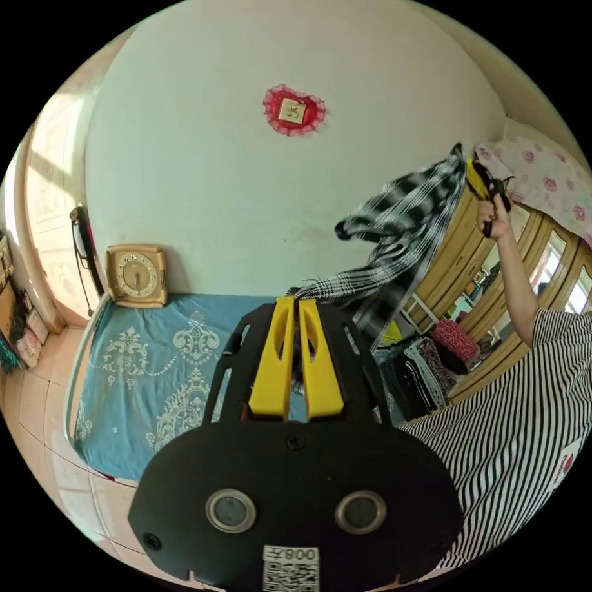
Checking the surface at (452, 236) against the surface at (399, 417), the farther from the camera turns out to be the surface at (452, 236).
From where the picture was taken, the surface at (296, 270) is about one hundred thirty-nine centimetres away.
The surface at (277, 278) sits one hundred forty centimetres from the camera.
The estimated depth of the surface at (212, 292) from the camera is one hundred thirty-two centimetres.
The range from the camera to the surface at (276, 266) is one hundred thirty-two centimetres.
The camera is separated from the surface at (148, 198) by seventy-five centimetres.
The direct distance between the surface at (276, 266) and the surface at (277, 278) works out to eleven centimetres.
